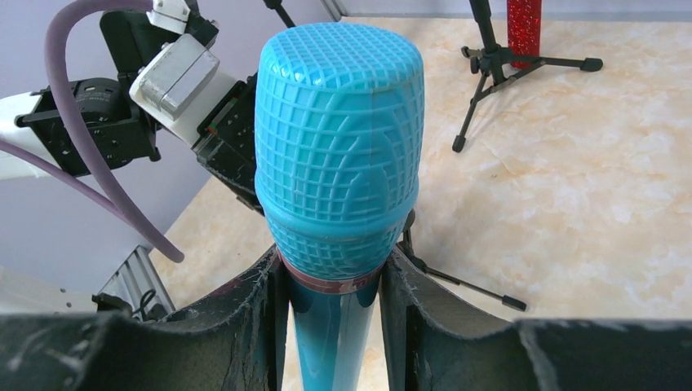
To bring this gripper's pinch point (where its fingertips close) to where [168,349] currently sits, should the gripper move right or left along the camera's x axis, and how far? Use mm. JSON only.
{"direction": "left", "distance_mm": 19}

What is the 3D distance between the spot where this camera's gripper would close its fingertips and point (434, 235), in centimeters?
30.6

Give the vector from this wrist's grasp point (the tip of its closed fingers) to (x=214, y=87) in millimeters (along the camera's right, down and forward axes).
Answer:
(-86, -95, 89)

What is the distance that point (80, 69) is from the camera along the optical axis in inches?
23.73

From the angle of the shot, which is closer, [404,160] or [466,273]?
[404,160]

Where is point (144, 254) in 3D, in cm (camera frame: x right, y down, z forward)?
(-43.5, 12.2, 75.4)

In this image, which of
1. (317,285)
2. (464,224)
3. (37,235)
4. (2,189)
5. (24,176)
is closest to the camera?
(317,285)

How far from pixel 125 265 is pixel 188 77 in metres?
0.724

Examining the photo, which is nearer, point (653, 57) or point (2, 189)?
point (653, 57)

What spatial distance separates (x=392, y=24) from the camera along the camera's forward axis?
0.718 metres

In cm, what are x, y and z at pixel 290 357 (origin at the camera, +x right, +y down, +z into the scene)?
(-7.1, 20.4, 44.9)

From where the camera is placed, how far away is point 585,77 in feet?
1.424

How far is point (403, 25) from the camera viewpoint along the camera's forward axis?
69.1 cm

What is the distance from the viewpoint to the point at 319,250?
0.093m

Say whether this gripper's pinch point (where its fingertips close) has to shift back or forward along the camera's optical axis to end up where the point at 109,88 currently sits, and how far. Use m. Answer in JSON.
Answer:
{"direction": "forward", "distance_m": 0.149}

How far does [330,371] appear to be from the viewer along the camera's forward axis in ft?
0.500

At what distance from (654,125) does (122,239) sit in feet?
2.986

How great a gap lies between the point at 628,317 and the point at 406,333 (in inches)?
12.82

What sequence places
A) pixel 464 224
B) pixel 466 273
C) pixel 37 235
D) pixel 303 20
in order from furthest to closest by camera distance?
pixel 303 20 > pixel 37 235 > pixel 464 224 > pixel 466 273

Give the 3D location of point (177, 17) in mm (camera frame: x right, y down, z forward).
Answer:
(-98, -105, 203)

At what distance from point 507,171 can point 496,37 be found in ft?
0.835

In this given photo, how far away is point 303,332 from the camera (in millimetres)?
134

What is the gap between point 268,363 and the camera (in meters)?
0.093

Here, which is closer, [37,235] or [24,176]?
[24,176]

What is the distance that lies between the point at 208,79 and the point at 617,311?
1.234ft

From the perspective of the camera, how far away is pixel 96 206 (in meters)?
0.700

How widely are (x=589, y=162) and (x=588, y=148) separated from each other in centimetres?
1.9
